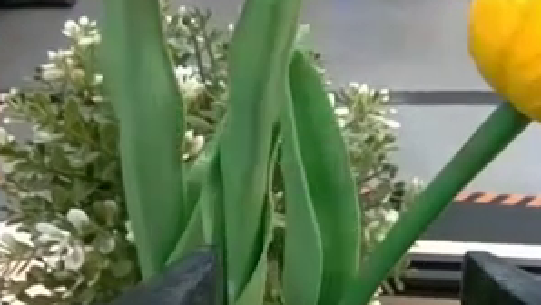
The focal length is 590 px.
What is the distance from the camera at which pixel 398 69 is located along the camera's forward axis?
6.466 feet

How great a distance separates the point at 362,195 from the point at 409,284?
6.24 inches

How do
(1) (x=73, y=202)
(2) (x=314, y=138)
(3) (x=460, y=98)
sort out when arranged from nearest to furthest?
(2) (x=314, y=138)
(1) (x=73, y=202)
(3) (x=460, y=98)

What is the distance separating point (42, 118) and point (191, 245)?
0.099 meters

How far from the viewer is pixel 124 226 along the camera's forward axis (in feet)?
0.630

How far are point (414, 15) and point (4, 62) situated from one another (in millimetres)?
1625

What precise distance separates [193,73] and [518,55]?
13.9cm

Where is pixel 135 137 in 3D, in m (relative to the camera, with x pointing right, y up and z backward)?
(-0.030, 0.003, -0.131)

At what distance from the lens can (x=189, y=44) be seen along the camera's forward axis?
0.702 feet

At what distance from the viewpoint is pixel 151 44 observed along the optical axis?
122mm

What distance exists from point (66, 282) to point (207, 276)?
0.123 meters

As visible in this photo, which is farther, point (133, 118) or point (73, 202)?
point (73, 202)

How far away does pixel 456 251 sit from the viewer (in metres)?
0.364

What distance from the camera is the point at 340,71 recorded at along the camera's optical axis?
201.6cm

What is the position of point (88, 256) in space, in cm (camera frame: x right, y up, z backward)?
(-5.8, -3.3, -18.8)

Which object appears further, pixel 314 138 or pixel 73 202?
pixel 73 202

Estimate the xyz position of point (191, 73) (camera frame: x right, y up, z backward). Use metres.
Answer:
(-0.027, 0.027, -0.203)

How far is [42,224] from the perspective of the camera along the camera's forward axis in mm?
187

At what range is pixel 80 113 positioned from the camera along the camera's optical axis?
0.203 m

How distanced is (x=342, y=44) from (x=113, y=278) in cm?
201.6

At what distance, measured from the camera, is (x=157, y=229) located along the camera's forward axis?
139 mm

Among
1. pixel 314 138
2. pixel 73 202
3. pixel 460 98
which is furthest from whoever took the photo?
pixel 460 98
